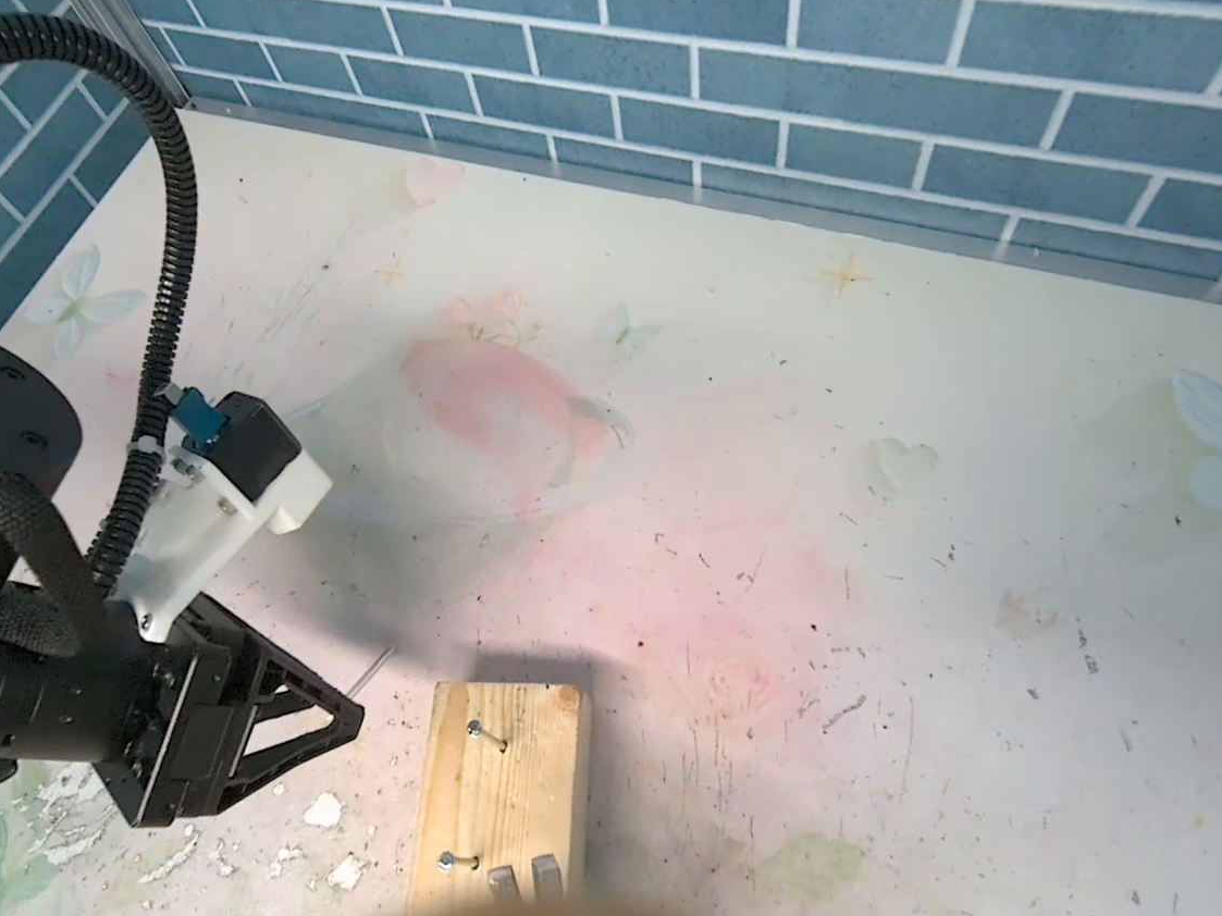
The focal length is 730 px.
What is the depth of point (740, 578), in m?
0.42
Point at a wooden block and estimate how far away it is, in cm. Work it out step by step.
Position in the image: (505, 804)
Edge pixels: (423, 796), (584, 807)
Size in the image = sqrt((584 - 423)^2 + (807 - 796)^2) = 161 px
Actual size ≈ 7.7 cm
Distance = focal length * actual size / size in the image = 730 * 7.7 / 161 = 34.9 cm
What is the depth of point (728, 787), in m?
0.38
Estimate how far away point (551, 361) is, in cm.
51.2
